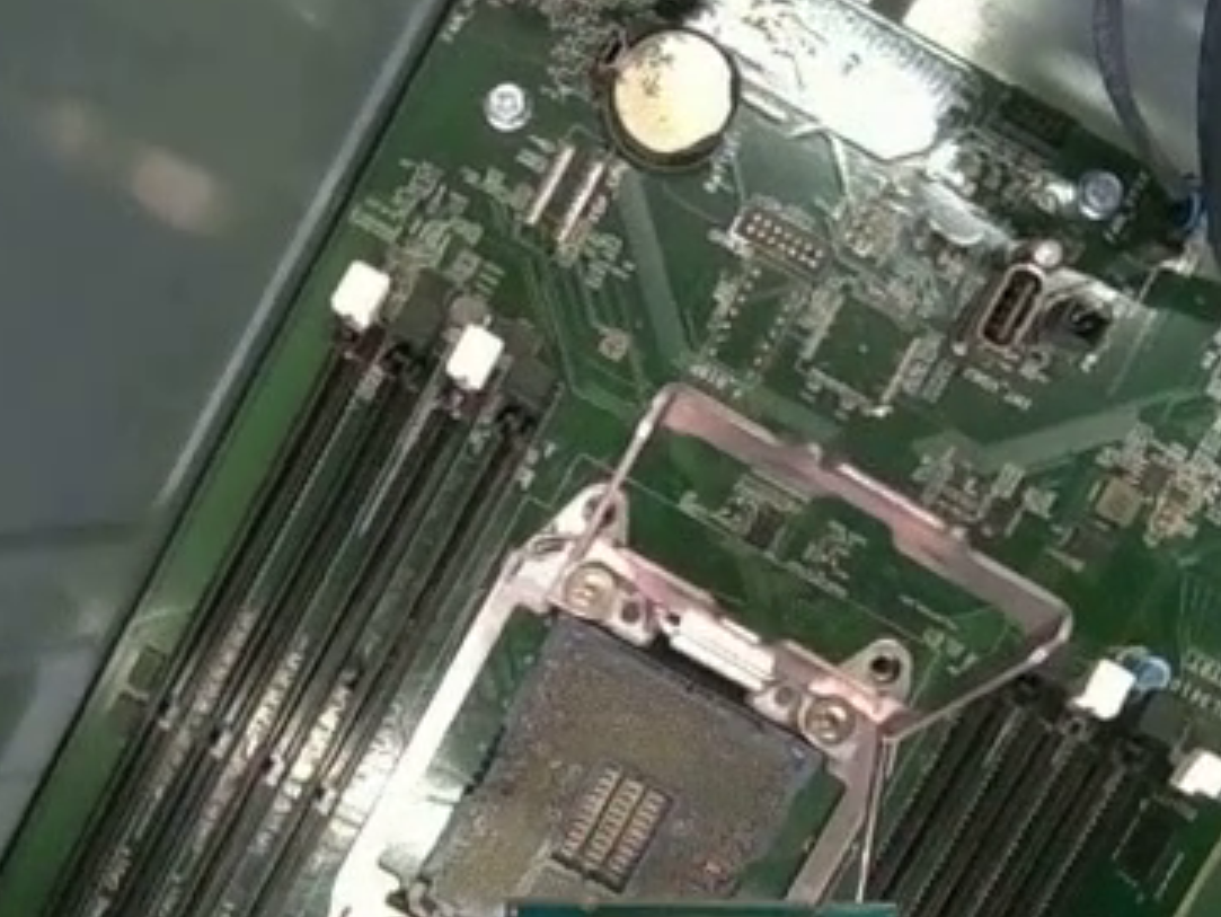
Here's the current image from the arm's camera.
For the round silver battery @ (671, 89) to reach the location of the open socket @ (644, 776), what distances along the camera's left/right, up/down and forward/back are needed? Use cm. Count right and down and forward as positive.
Answer:
-0.4, 11.5, 1.1
Is the round silver battery narrow enough to fit in the gripper, which opens to 1 centimetre? (Y/N)
Answer:
N.
